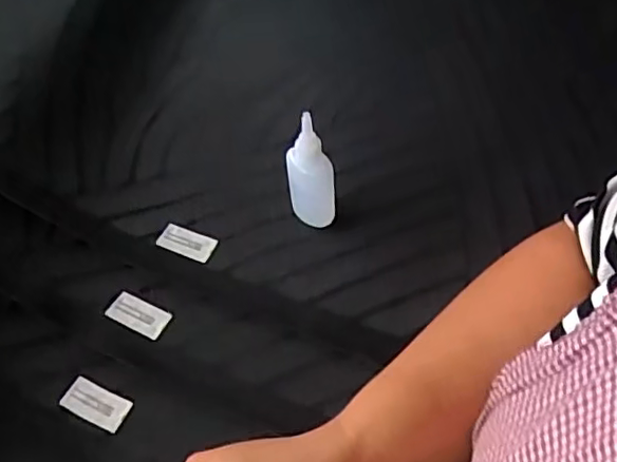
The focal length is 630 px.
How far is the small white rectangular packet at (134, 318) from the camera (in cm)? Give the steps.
Edge pixels: (111, 302), (165, 328)
Physical size ≈ 5.0 cm
Apparent size = sqrt((165 - 111)^2 + (328 - 302)^2) = 60 px
Distance = focal length * physical size / apparent size = 630 * 5.0 / 60 = 52.5 cm
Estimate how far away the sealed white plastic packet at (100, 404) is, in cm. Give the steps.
Edge pixels: (66, 390), (124, 420)
Physical size ≈ 5.0 cm
Apparent size = sqrt((124 - 66)^2 + (420 - 390)^2) = 65 px
Distance = focal length * physical size / apparent size = 630 * 5.0 / 65 = 48.5 cm
